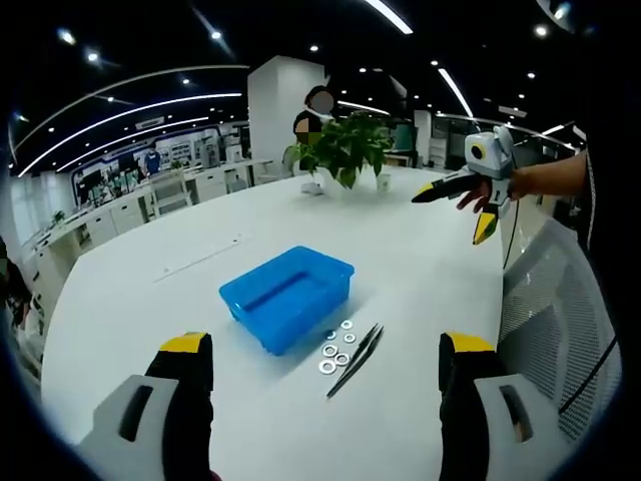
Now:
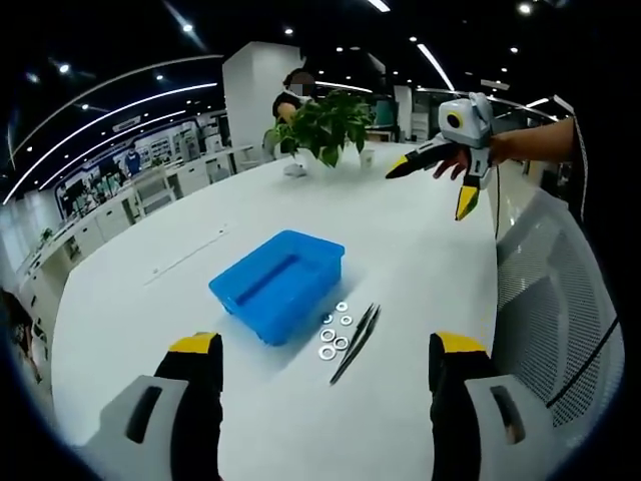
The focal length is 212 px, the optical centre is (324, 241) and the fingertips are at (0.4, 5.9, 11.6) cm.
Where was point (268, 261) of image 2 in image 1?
[279, 274]
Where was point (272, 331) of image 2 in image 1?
[276, 341]
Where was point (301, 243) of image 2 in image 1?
[313, 259]
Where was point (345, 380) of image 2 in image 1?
[343, 394]
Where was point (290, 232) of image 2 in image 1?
[303, 249]
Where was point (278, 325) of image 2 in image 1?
[283, 336]
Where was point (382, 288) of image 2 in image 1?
[388, 309]
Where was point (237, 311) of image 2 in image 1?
[244, 318]
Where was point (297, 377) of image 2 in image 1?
[297, 388]
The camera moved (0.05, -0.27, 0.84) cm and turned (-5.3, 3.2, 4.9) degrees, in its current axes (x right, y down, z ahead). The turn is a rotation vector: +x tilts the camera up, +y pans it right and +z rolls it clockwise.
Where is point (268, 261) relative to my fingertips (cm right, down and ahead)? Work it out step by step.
Match in image 1: (279, 274)
Lens distortion: small
Without the rotation = (279, 274) rotated by (5.3, -3.2, -4.9) degrees = (269, 259)
Parallax in y = 259 − 261 = -2 px, too small to triangulate
Depth by eye ≈ 33.7 cm
Right of the camera ≈ -9.1 cm
Down from the camera ≈ 3.2 cm
Offset = (right, down, depth) − fingertips = (-9.1, 3.2, 33.7) − (0.4, 5.9, 11.6) = (-9.5, -2.7, 22.1) cm
Is that point where the fingertips would close? no
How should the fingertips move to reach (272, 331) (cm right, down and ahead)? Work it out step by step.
Match in image 1: (276, 341)
Lens distortion: small
Without the rotation = (276, 341) rotated by (5.3, -3.2, -4.9) degrees = (273, 323)
Parallax in y = 323 − 331 = -8 px, too small to triangulate
Depth by eye ≈ 21.3 cm
Right of the camera ≈ -5.7 cm
Down from the camera ≈ 9.8 cm
Offset = (right, down, depth) − fingertips = (-5.7, 9.8, 21.3) − (0.4, 5.9, 11.6) = (-6.1, 3.9, 9.7) cm
Is that point where the fingertips would close? no
